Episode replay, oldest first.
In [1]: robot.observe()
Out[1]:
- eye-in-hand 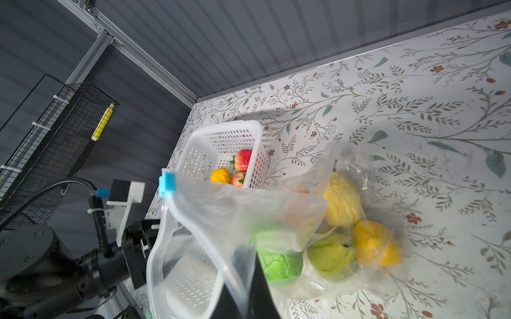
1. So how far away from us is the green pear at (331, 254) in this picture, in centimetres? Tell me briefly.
Depth: 21.8 centimetres.
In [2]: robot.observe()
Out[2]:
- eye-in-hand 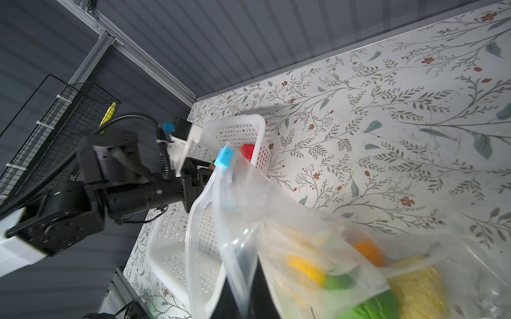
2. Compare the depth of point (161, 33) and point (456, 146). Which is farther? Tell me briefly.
Point (161, 33), I'd say.
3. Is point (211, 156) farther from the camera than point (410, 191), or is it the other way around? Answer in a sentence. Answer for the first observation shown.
Point (211, 156) is the more distant one.
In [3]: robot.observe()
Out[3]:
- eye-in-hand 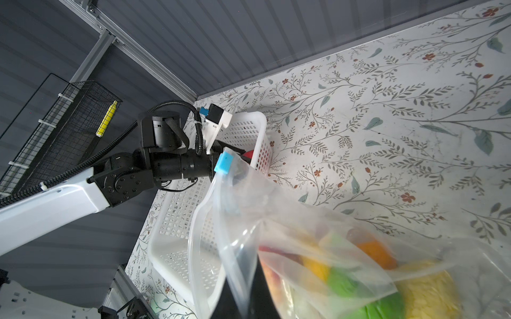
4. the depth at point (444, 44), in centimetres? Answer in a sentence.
It's about 31.5 centimetres away.
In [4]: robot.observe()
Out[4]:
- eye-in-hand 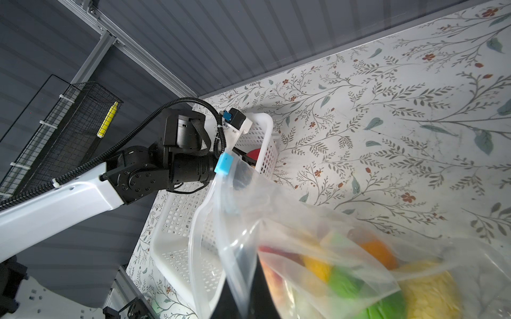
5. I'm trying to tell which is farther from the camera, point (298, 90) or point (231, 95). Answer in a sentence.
That's point (231, 95).
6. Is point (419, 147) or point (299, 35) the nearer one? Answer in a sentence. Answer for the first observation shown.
Point (419, 147) is nearer the lens.
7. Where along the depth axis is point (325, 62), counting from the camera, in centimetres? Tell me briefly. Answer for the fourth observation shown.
About 46.5 centimetres.
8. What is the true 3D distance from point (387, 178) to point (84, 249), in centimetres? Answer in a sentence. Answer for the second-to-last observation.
They're about 88.3 centimetres apart.
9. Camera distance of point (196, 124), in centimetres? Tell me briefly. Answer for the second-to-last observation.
34.3 centimetres, roughly.
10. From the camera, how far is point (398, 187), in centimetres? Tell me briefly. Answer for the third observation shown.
27.5 centimetres from the camera.
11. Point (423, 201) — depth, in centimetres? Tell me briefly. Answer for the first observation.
About 25.2 centimetres from the camera.
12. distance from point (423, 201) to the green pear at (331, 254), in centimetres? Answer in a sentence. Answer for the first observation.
They're about 15.9 centimetres apart.
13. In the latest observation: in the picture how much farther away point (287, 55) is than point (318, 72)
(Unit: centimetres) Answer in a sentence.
Point (287, 55) is farther by 9.0 centimetres.
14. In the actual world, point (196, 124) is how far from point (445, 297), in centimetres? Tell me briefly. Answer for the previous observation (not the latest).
About 39.3 centimetres, straight-line.
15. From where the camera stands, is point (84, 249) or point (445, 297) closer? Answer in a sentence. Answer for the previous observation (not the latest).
Point (445, 297) is nearer the lens.
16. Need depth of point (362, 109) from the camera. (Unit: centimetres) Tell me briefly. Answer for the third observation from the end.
35.8 centimetres.
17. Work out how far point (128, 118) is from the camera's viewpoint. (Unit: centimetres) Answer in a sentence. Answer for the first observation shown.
It's roughly 69.9 centimetres from the lens.
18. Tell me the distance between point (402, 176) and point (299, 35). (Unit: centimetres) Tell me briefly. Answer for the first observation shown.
Around 38.8 centimetres, point to point.
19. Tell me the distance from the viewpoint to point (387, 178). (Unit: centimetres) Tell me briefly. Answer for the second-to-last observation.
Depth: 28.8 centimetres.
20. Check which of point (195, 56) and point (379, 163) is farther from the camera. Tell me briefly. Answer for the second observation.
Point (195, 56).
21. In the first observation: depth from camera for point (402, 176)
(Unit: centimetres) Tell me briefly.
27.7 centimetres from the camera.
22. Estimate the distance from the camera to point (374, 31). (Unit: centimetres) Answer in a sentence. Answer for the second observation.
It's 41.9 centimetres away.
